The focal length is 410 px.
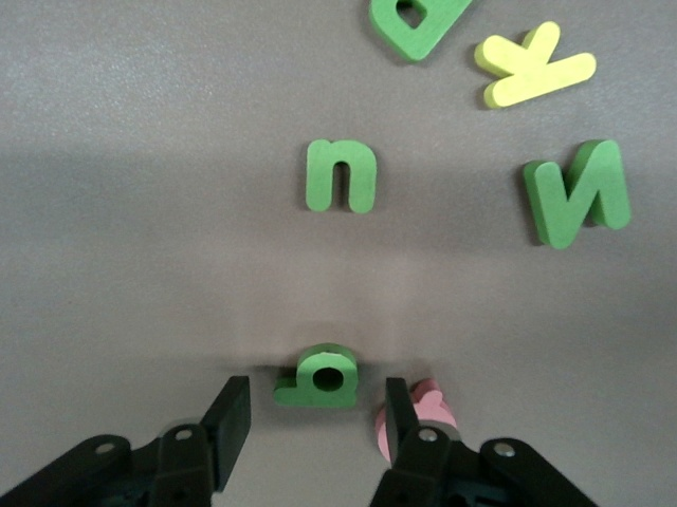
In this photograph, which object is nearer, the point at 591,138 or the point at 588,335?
the point at 591,138

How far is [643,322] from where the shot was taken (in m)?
0.162

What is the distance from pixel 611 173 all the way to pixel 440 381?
0.099 metres

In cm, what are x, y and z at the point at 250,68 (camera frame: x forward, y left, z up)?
(13.3, 3.0, 6.2)

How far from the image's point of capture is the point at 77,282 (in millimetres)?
151

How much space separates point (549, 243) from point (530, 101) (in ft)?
0.162

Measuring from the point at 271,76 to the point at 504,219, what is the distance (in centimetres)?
9.5

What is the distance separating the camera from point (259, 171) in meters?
0.142

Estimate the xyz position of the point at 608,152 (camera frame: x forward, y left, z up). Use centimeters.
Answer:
(13.5, -8.9, 3.5)

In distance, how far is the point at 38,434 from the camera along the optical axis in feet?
0.551

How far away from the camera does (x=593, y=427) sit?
0.574 feet

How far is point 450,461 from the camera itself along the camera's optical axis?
10.9cm

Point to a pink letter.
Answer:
(418, 414)

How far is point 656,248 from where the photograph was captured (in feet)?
0.505

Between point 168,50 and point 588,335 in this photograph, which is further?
point 588,335

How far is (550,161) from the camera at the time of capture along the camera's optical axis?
144 mm

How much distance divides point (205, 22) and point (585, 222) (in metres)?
0.148

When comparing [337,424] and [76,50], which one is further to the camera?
[337,424]
